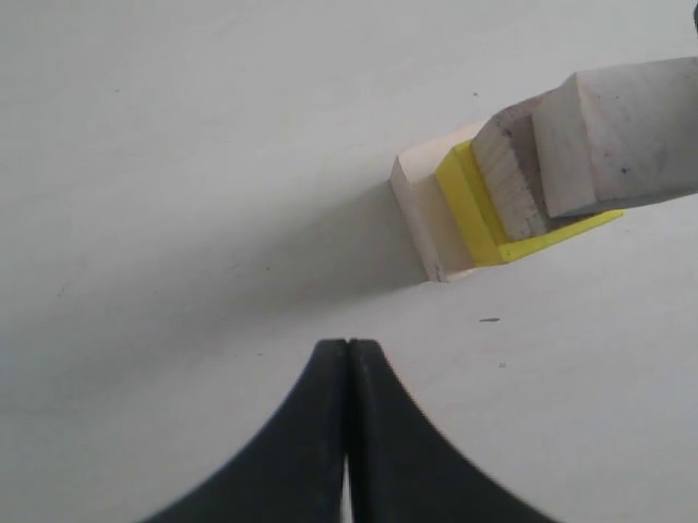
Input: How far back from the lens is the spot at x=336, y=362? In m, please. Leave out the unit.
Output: 0.103
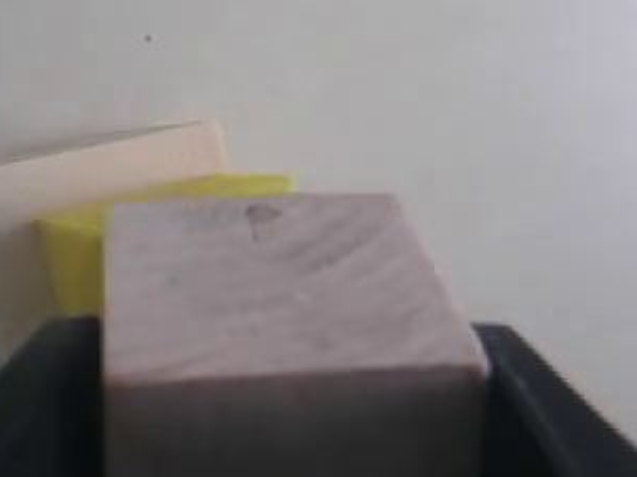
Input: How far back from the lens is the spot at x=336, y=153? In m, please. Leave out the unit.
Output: 0.435
